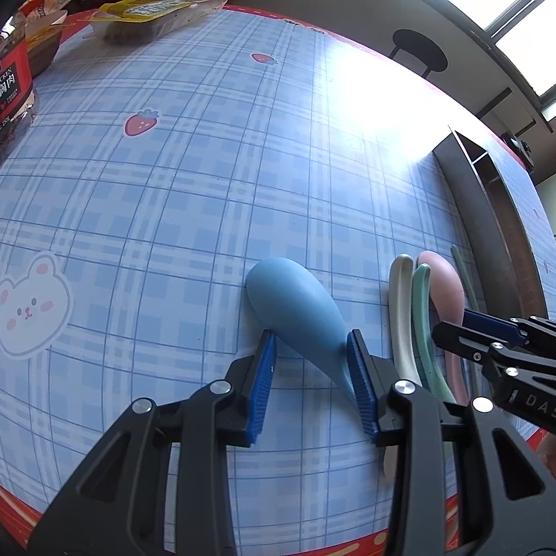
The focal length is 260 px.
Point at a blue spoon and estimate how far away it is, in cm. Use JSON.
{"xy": [290, 302], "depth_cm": 11.7}
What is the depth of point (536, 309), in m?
0.22
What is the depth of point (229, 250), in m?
0.13
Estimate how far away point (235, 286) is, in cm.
13.0
